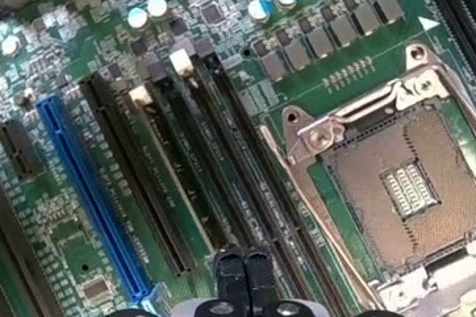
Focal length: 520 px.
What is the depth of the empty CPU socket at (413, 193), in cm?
19.9
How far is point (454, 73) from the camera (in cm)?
20.6
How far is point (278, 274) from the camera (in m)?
0.210
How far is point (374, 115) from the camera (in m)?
0.209
